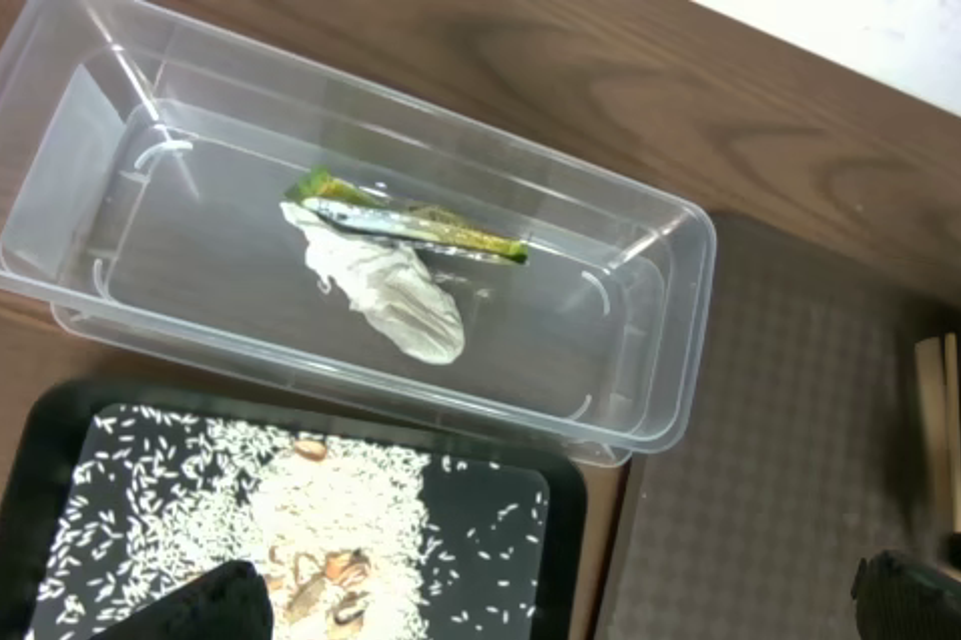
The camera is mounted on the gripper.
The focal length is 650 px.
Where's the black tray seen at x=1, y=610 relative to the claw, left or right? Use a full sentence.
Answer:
To line up with the black tray seen at x=1, y=610, the gripper must shift left.
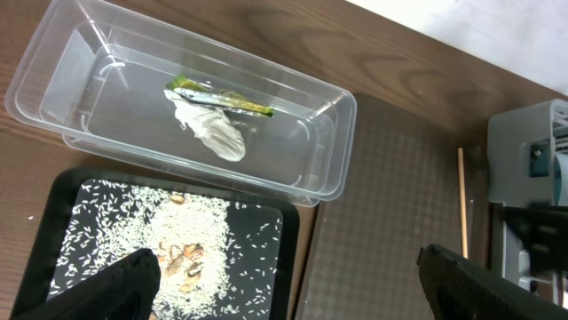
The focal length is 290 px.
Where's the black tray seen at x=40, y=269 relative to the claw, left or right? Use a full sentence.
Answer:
To line up with the black tray seen at x=40, y=269, the gripper must shift left.
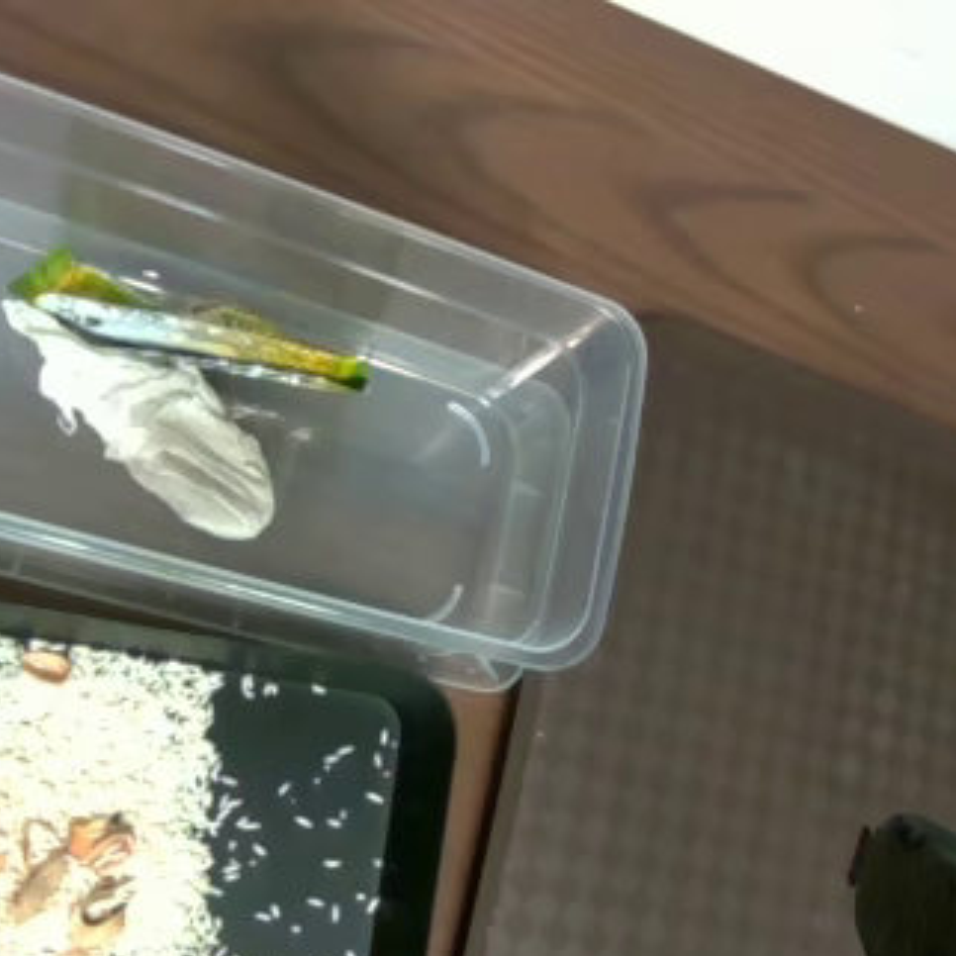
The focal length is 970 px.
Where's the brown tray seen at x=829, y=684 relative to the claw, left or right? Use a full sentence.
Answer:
To line up with the brown tray seen at x=829, y=684, the gripper must shift right.
